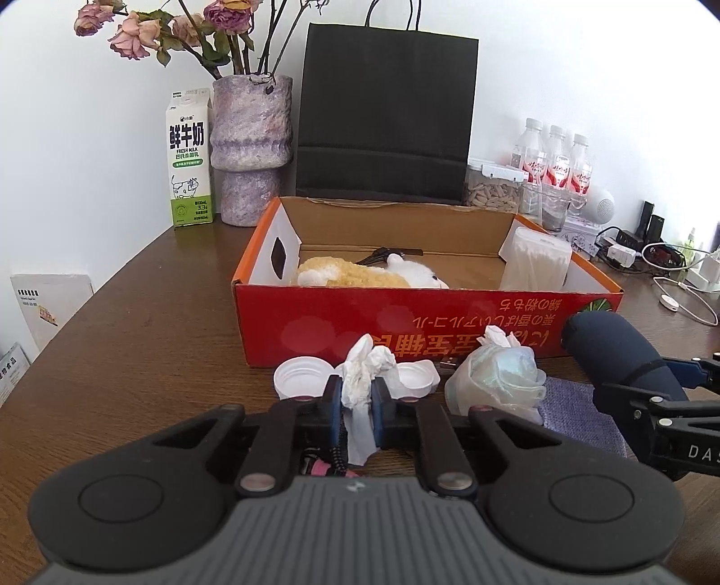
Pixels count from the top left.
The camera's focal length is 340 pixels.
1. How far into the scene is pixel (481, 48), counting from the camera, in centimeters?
Somewhere near 45.3 centimeters.
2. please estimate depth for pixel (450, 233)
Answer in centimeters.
Looks like 43.7 centimeters.
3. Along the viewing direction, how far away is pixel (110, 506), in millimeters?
Close to 40 millimeters.
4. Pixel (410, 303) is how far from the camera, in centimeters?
I'd say 21.6 centimeters.
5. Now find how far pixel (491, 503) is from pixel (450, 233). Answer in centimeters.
Somewhere around 42.0 centimeters.
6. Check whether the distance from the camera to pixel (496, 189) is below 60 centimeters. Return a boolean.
true
